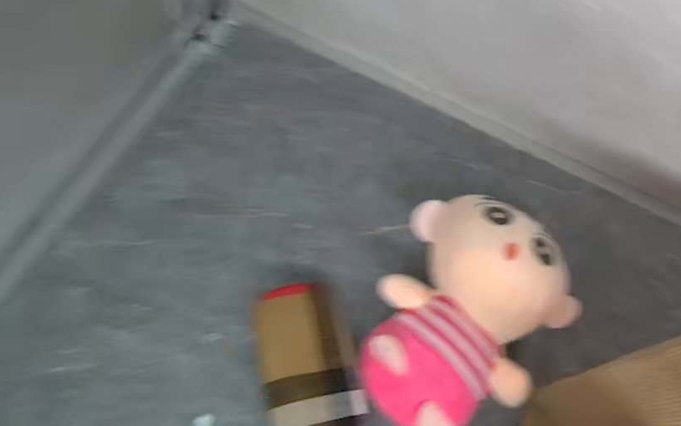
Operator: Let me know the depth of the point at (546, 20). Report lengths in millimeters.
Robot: Roughly 463mm.
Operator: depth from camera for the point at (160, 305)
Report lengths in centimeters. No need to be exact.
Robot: Roughly 47cm.
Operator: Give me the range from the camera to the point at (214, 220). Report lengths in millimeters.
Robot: Roughly 505mm.
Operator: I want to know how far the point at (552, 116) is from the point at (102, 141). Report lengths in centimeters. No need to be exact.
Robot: Roughly 39cm.
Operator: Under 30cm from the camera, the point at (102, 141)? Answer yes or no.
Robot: No.
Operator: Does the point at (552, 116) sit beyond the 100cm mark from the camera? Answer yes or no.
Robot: No.
